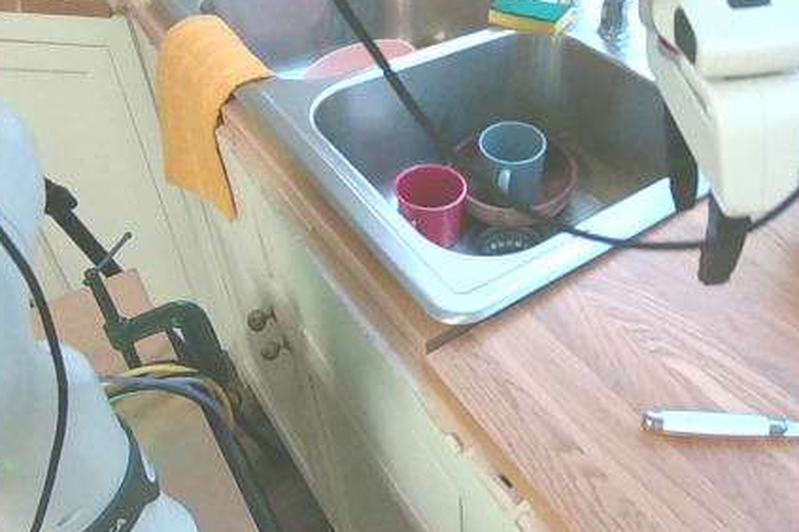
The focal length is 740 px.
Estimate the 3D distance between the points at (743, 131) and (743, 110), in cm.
1.1
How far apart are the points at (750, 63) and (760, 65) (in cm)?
0.5
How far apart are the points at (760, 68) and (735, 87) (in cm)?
1.5
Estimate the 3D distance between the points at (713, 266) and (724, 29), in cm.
17.7
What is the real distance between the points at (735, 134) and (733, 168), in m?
0.019
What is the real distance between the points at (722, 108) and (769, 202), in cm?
6.1
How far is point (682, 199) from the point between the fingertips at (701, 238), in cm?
4.1
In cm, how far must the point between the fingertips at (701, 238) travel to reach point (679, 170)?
5.2
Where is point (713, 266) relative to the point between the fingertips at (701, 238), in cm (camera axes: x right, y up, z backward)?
-0.8, -1.3, 5.1
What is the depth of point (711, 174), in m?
0.416
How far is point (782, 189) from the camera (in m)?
0.387
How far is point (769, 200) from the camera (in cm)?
39.0
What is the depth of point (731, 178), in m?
0.384
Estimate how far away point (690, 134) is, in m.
0.455
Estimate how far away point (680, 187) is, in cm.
55.6
